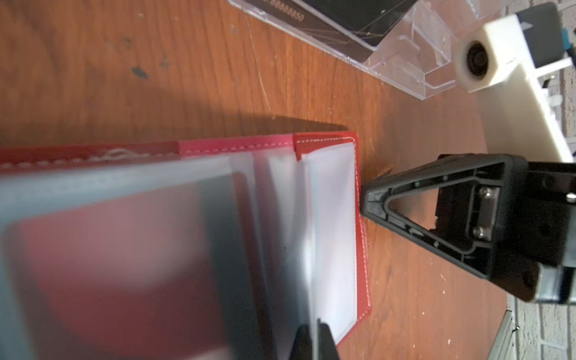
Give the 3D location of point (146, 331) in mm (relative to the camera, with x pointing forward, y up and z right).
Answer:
(78, -40, -39)

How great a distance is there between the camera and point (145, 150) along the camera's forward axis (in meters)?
0.081

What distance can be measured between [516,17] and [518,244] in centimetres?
11.5

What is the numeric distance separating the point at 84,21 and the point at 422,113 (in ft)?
0.780

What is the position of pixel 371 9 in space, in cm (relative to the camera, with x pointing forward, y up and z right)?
(12.7, 7.7, 4.1)

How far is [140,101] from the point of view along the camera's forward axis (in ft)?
0.269

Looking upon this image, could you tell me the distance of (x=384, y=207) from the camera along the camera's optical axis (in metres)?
0.148

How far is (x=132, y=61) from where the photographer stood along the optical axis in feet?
0.265

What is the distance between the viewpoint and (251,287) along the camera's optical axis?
10.2 centimetres

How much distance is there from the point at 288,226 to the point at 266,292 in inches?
1.02

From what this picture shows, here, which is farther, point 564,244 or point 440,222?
point 440,222

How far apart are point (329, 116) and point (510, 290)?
0.125m

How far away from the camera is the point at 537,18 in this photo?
13.3cm

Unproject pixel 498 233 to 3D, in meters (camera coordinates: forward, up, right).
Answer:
(0.133, -0.027, 0.114)

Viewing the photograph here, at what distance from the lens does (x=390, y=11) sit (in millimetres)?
133

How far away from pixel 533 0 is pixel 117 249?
2.899ft

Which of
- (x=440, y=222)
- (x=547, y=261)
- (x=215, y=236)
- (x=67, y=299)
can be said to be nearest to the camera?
(x=67, y=299)

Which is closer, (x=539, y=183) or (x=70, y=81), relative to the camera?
(x=70, y=81)

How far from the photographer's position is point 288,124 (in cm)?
12.1

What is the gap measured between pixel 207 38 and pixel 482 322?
52.1cm

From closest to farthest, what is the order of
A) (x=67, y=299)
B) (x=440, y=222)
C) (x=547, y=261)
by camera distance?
1. (x=67, y=299)
2. (x=547, y=261)
3. (x=440, y=222)

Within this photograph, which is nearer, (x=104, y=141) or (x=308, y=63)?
(x=104, y=141)

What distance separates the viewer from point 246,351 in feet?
0.328
